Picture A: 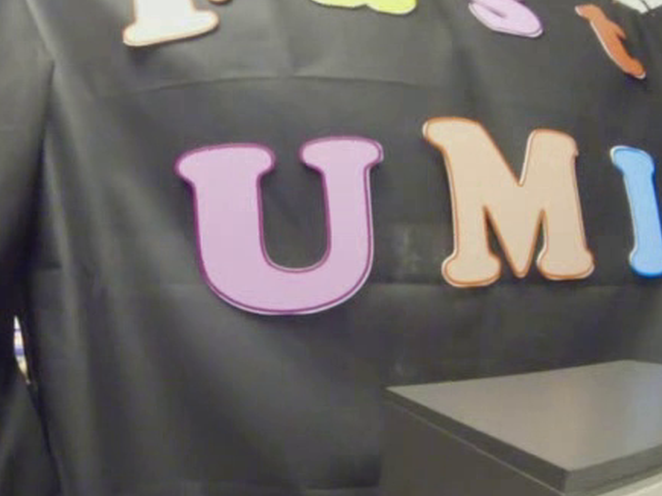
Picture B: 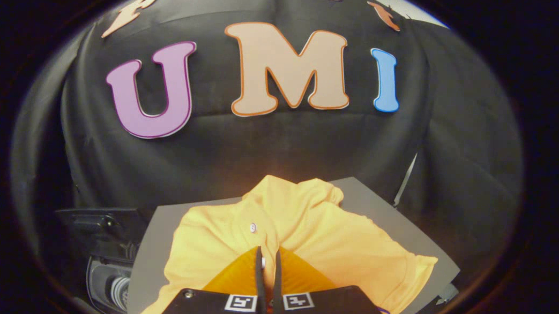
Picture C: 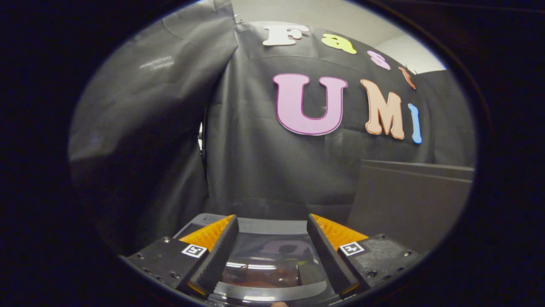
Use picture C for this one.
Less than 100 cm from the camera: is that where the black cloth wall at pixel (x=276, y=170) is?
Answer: yes
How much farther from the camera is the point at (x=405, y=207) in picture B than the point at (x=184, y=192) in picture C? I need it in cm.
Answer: 51.8
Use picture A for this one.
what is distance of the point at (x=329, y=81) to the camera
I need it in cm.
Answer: 80.6
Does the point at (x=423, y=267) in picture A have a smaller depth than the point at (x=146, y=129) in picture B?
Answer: no
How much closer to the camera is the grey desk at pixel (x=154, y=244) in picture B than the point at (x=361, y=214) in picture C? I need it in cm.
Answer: 8.6
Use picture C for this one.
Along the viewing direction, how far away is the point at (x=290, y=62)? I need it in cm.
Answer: 48.8
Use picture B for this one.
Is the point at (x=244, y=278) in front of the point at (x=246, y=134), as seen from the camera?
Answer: yes
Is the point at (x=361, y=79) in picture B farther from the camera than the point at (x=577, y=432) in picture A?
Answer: yes
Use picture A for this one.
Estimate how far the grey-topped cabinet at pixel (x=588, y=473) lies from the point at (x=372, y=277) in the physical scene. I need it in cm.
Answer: 57.2
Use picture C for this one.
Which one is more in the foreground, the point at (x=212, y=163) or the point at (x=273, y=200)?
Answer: point at (x=212, y=163)
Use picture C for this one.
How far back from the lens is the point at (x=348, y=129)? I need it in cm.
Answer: 52.2
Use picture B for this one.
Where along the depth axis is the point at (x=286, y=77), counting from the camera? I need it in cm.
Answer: 41.0
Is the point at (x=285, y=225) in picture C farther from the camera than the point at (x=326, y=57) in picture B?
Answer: no
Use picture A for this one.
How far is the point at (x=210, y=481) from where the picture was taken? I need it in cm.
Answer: 70.6
